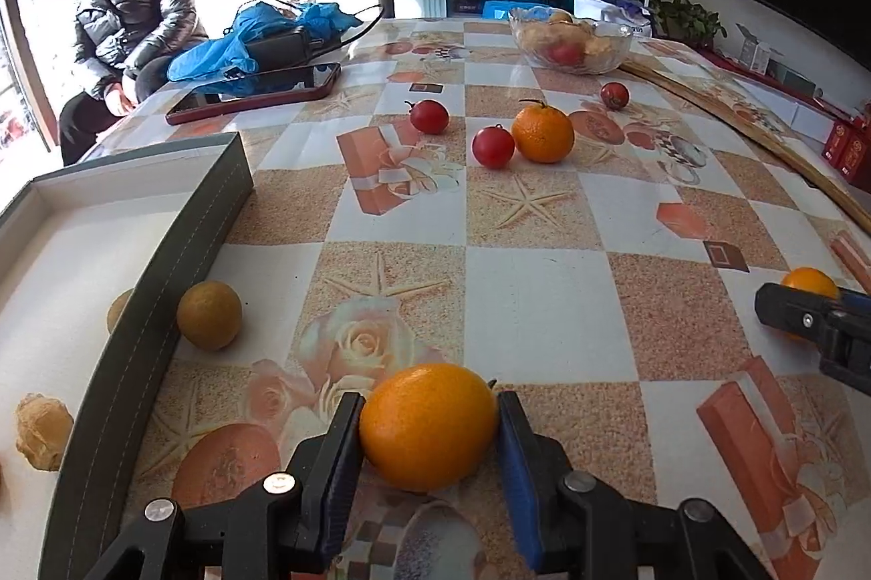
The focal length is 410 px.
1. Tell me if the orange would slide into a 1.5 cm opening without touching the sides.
No.
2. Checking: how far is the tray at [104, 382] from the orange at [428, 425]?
~10.2 cm.
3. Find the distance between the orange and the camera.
~9.4 cm.
